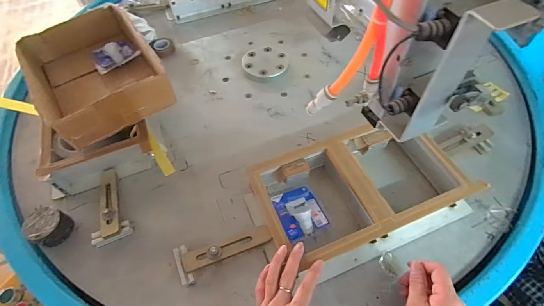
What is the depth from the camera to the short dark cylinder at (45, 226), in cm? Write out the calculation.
Edge pixels: (21, 226), (74, 226)
Physical size across the view ~ 9.1 cm
Apparent size = 74 - 21 = 53 px
Focal length ~ 290 px
Depth = focal length * physical size / apparent size = 290 * 9.1 / 53 = 49.8 cm
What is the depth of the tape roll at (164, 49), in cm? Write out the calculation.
Edge pixels: (158, 38), (169, 56)
Physical size across the view ~ 5.8 cm
Apparent size = sqrt((169 - 158)**2 + (56 - 38)**2) = 21 px
Depth = focal length * physical size / apparent size = 290 * 5.8 / 21 = 80.1 cm
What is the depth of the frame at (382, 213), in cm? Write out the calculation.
Edge pixels: (269, 233), (445, 153)
Physical size across the view ~ 33.8 cm
Apparent size = sqrt((445 - 269)**2 + (233 - 153)**2) = 193 px
Depth = focal length * physical size / apparent size = 290 * 33.8 / 193 = 50.8 cm
